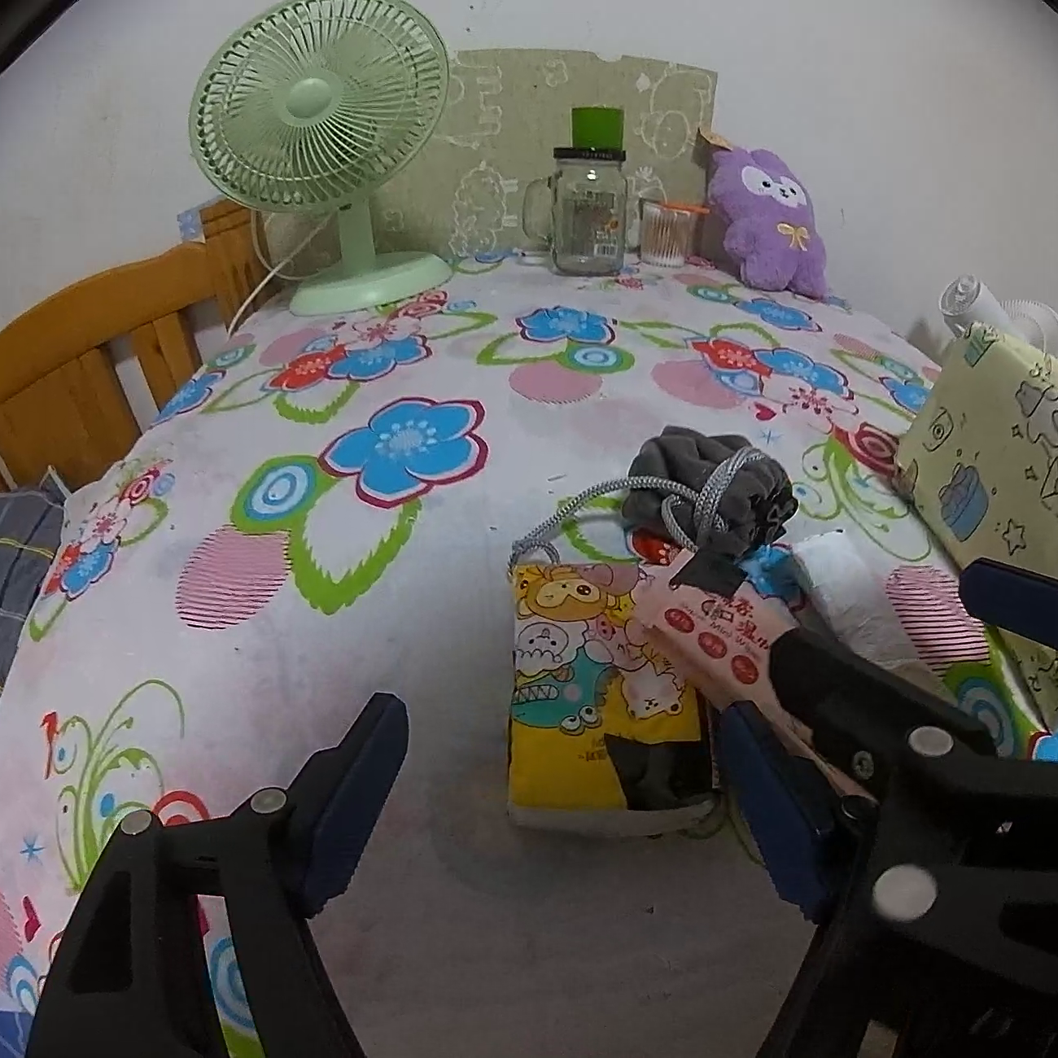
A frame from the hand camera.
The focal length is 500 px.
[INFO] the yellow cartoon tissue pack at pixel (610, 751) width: 46 millimeters.
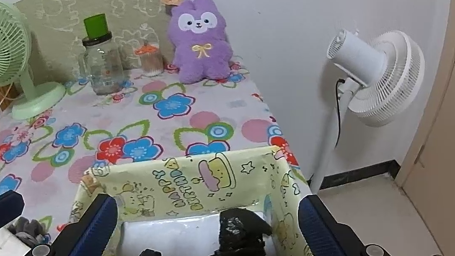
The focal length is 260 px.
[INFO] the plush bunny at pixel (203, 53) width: 125 millimeters.
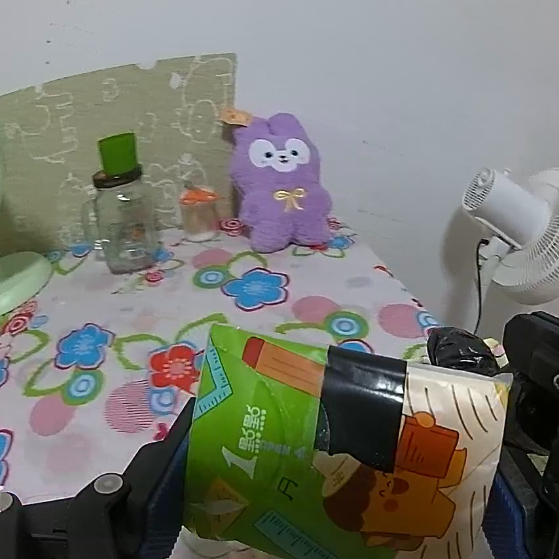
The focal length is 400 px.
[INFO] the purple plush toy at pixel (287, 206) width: 121 millimeters.
